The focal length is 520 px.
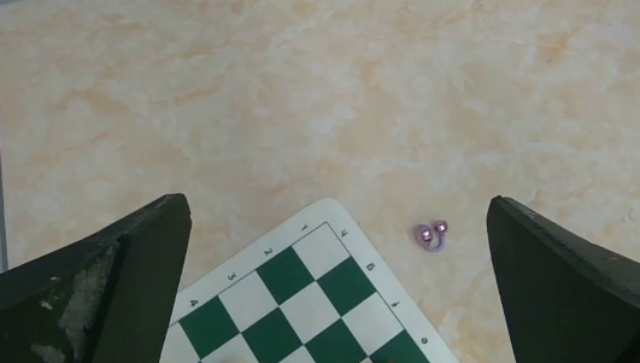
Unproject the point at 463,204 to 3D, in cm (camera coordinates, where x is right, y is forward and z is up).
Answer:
(13.0, 47.1, -2.0)

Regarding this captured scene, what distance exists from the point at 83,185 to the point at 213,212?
128 millimetres

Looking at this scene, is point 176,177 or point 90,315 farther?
point 176,177

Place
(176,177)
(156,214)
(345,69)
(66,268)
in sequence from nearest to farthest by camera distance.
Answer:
(66,268), (156,214), (176,177), (345,69)

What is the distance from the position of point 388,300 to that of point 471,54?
26.6 cm

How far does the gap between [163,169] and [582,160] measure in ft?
1.296

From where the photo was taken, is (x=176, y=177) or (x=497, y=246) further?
(x=176, y=177)

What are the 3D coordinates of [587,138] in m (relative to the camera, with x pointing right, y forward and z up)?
(0.257, 0.490, 0.042)

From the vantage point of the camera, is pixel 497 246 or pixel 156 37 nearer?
pixel 497 246

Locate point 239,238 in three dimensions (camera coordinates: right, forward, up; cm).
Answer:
(-7.1, 46.8, -4.9)

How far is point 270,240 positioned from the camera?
0.465m

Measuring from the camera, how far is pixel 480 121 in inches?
19.71

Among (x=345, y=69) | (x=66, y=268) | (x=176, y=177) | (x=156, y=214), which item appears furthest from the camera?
(x=345, y=69)

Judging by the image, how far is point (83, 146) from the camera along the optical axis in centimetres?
50.8

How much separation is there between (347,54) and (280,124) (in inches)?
4.15

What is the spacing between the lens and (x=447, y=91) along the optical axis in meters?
0.514

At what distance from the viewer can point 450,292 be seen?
1.456 ft

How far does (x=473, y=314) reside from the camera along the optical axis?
0.436 meters

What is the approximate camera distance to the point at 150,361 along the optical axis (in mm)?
126

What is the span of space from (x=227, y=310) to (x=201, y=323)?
0.074 feet

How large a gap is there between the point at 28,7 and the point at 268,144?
0.326 metres

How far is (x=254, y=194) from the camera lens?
482 mm

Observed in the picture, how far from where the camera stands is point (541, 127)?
49.6 centimetres
